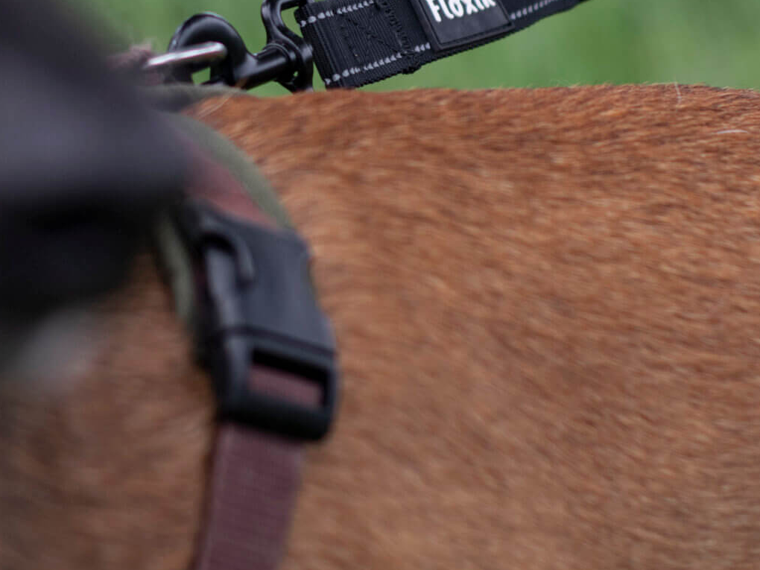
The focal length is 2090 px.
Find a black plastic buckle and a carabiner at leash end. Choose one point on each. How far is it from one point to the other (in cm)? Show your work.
Black plastic buckle: pixel (261, 323), depth: about 50.4 cm
Carabiner at leash end: pixel (235, 52), depth: about 63.5 cm
Offset in the image plane: about 6.5 cm
Depth offset = 63.5 - 50.4 = 13.1 cm
Distance = sqrt(offset in the image plane^2 + depth offset^2) = sqrt(6.5^2 + 13.1^2) = 14.6 cm
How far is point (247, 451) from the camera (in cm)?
50.1
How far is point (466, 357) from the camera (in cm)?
52.7
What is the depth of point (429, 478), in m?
0.515
